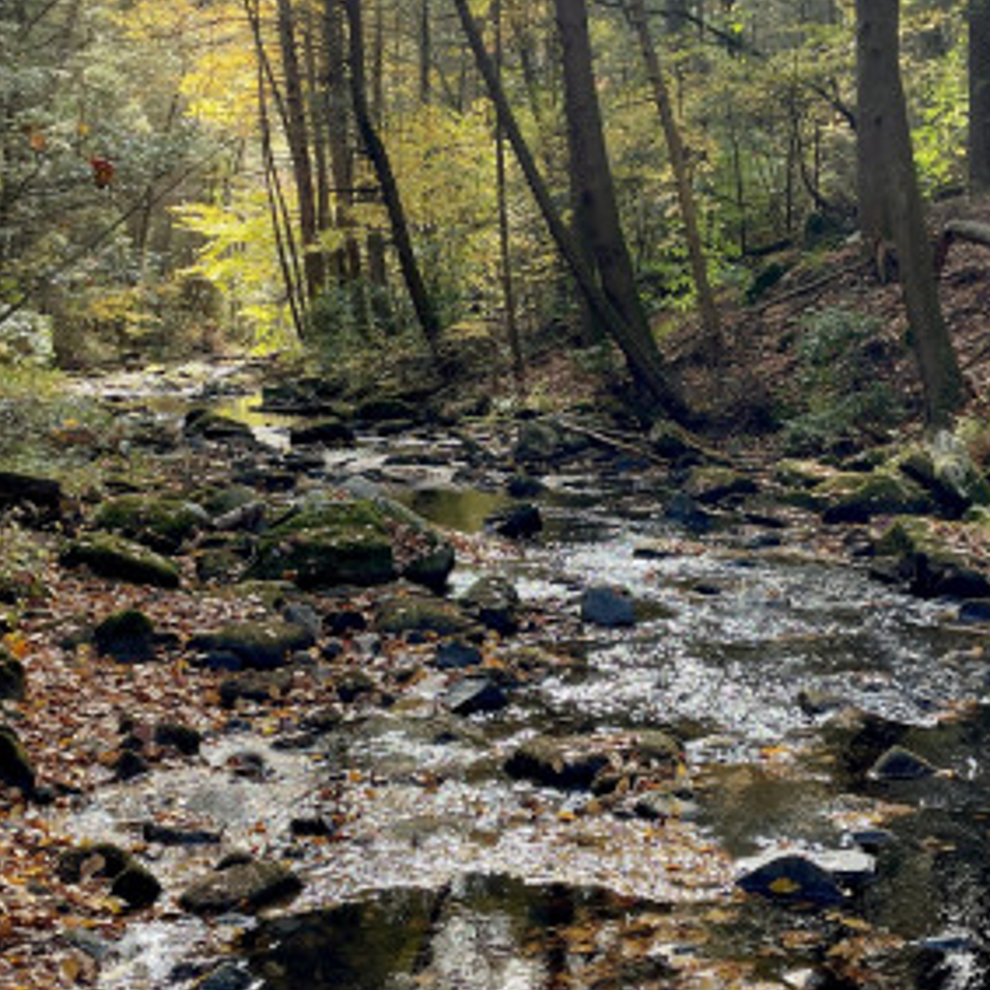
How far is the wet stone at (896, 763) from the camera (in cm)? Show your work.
Opposite edges: (866, 775), (933, 767)
Real size ≈ 35.8 cm
Size in pixels = √((933 - 866)² + (775 - 767)²) = 67 px
Focal length ≈ 1340 px
Depth = focal length × real size / size in pixels = 1340 × 35.8 / 67 = 716.0 cm
